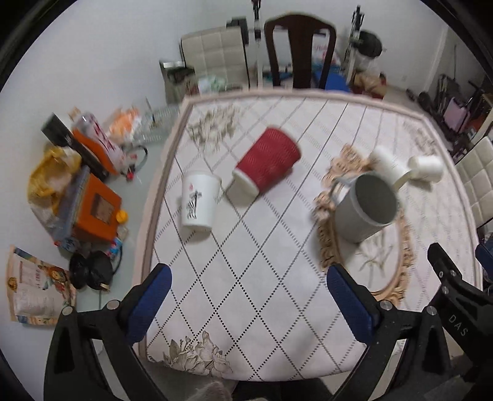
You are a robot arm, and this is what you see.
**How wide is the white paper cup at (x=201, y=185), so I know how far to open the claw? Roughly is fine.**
2 inches.

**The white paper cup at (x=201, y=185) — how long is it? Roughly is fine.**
4 inches.

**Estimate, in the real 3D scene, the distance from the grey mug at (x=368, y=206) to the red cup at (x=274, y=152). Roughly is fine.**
7 inches.

